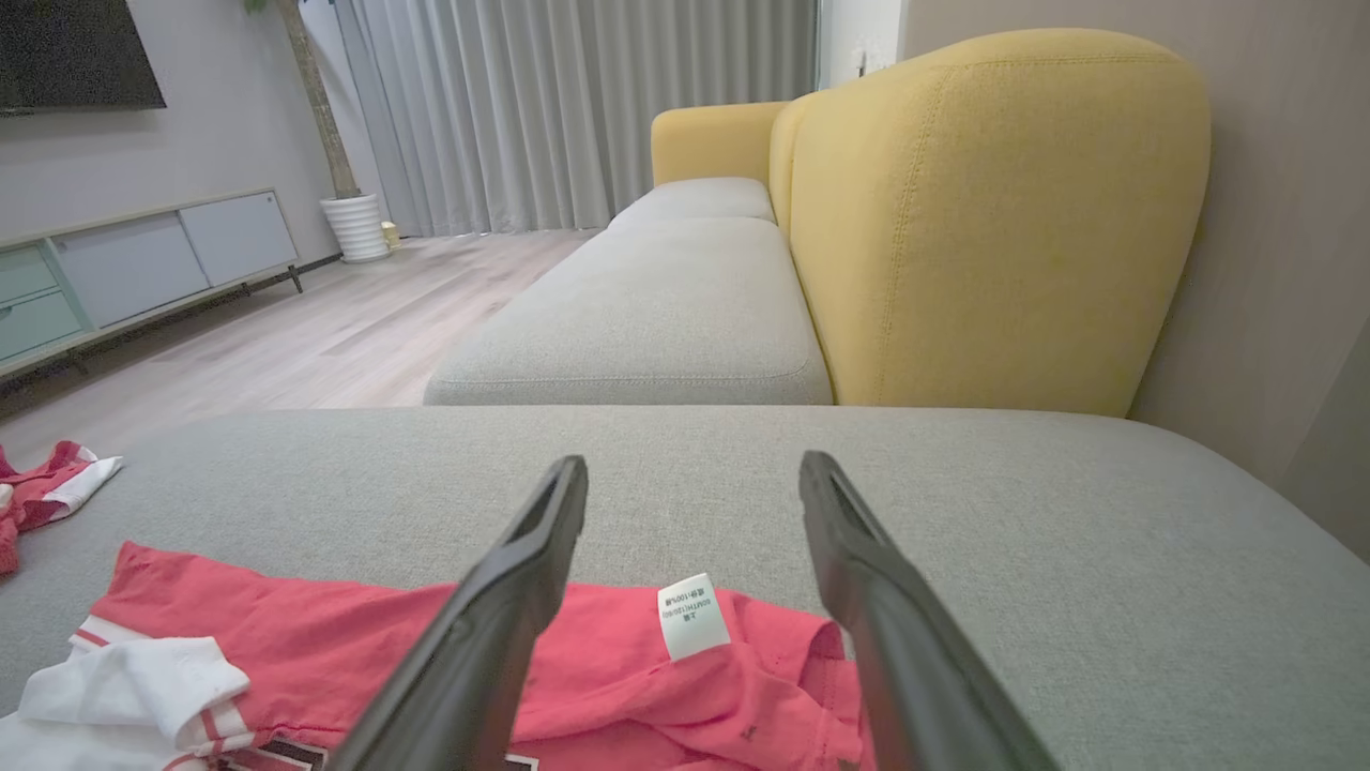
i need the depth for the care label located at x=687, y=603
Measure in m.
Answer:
0.220 metres
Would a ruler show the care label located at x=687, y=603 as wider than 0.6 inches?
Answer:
yes
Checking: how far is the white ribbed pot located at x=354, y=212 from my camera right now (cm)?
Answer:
313.1 centimetres
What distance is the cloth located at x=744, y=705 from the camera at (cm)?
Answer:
20.9 centimetres
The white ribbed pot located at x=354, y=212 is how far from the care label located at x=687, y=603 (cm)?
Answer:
378.5 centimetres
